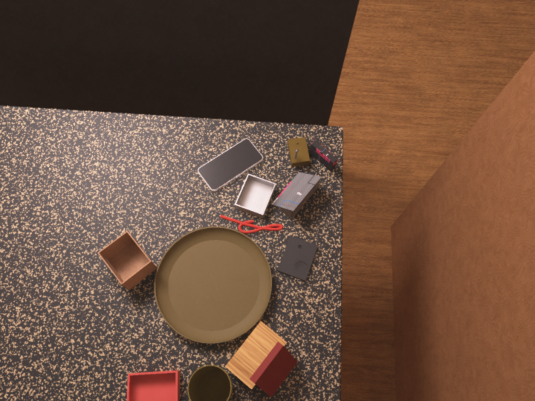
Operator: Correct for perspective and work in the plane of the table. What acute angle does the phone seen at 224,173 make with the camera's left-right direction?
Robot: 36 deg
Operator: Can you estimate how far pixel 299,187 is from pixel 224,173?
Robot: 17.5 centimetres
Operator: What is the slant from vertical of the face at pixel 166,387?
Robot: 90 deg
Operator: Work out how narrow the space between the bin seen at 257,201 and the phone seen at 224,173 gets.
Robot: 1.5 centimetres
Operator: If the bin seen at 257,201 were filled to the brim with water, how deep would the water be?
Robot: 2.2 centimetres
